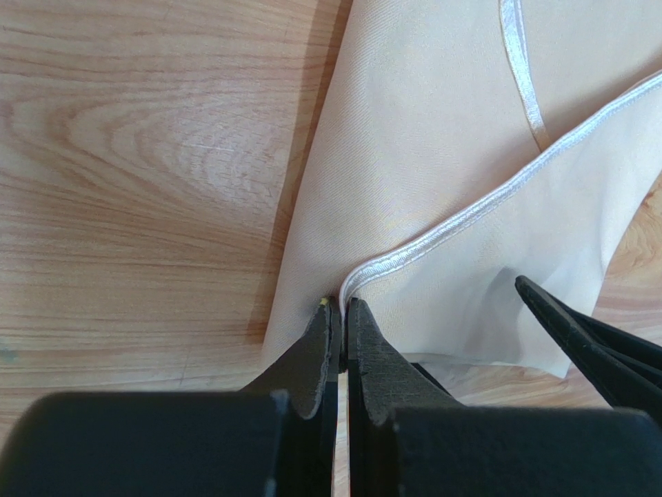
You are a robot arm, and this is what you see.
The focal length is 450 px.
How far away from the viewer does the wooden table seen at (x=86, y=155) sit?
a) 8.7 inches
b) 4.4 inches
b) 4.4 inches

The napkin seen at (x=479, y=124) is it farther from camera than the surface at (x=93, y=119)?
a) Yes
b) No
a) Yes

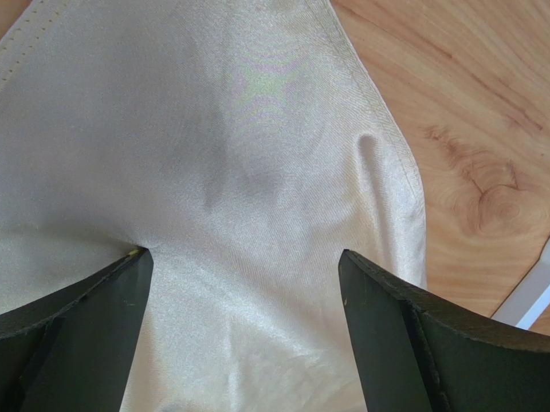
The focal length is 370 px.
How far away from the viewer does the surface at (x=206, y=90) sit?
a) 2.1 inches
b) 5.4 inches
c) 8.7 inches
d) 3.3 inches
b) 5.4 inches

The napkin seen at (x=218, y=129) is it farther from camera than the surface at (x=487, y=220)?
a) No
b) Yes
a) No

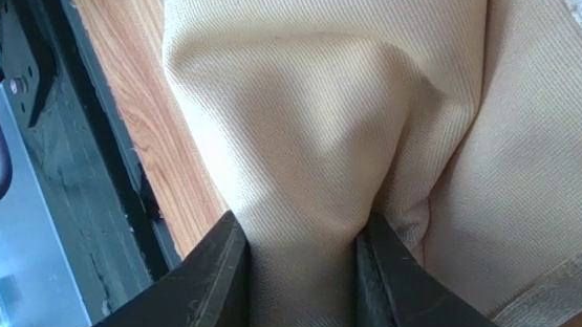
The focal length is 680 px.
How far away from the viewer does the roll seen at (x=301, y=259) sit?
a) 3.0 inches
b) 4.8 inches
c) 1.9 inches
b) 4.8 inches

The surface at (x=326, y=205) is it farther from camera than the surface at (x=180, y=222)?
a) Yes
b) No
b) No

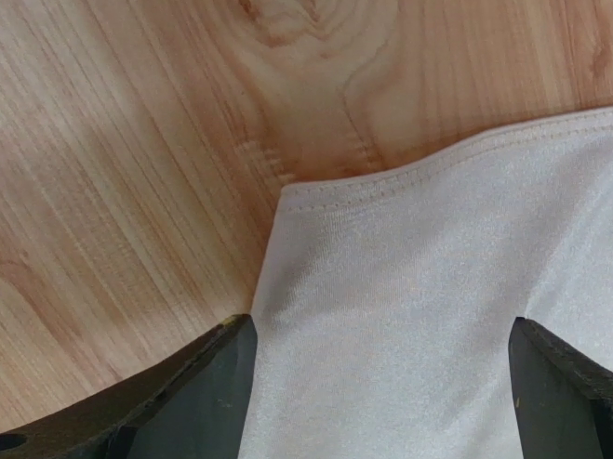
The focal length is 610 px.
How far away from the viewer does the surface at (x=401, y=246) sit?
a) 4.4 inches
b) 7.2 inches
b) 7.2 inches

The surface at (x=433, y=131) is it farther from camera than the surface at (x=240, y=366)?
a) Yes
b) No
a) Yes

